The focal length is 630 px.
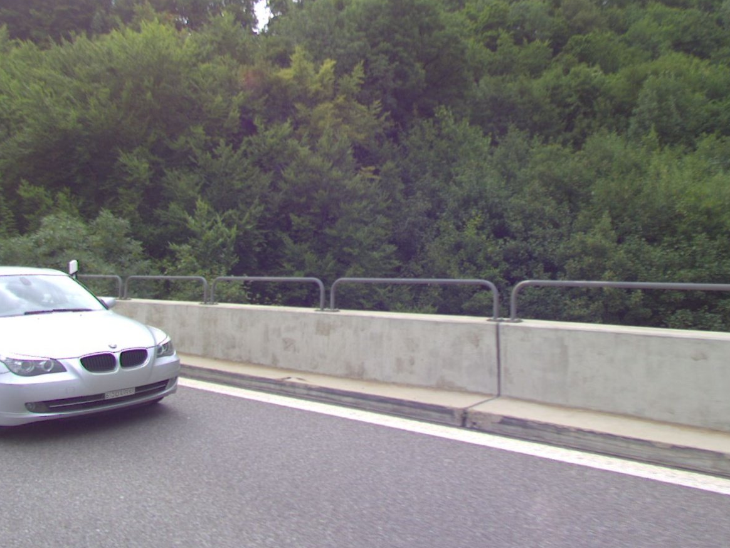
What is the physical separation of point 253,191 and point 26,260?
12.8m

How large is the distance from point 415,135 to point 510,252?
16.9 m

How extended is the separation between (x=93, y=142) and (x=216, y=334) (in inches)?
965

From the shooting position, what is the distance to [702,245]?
29271mm

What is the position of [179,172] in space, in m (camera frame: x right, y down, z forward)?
(-9.72, -5.19, 32.31)

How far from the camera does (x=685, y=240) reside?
29.3 meters

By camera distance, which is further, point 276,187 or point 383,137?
point 383,137

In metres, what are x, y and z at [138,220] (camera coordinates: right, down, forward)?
(-9.90, -2.25, 26.90)

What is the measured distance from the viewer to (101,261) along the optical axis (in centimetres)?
2082

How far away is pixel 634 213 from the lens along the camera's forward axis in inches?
1223

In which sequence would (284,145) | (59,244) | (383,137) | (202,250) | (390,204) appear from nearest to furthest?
(59,244)
(202,250)
(284,145)
(390,204)
(383,137)

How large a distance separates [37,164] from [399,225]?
67.3ft

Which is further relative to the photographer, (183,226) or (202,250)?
(183,226)

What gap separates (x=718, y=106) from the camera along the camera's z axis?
51.2 m

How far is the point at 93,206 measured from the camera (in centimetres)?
2931

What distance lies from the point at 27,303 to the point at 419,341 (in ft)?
17.4

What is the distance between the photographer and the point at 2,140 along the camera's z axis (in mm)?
29590

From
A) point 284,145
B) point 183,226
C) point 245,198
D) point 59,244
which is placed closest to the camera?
point 59,244

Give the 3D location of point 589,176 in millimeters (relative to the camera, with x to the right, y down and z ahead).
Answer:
(13122, -5576, 37021)

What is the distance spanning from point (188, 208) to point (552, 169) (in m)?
20.3

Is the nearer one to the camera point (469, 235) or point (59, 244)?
point (59, 244)

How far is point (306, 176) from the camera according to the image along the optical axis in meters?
29.0

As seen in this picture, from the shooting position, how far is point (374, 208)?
105 feet
